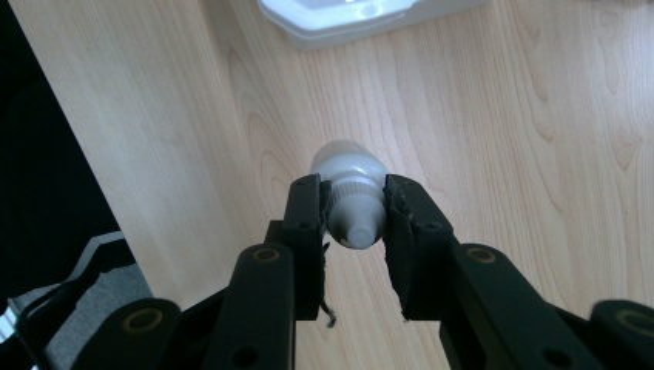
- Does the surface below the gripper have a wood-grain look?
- Yes, it does.
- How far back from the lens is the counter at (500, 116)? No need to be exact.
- ~26cm
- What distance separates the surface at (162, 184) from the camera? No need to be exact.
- ~25cm
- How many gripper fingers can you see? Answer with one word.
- Two
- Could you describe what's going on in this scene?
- A black robotic gripper is holding a small, pale bottle-like object above a light wooden surface. Part of a white plastic item shows at the top edge. The left side is mostly dark, with some grey material and a cable near the bottom corner.
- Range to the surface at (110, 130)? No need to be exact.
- ~24cm
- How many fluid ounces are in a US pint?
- 16 fluid ounces
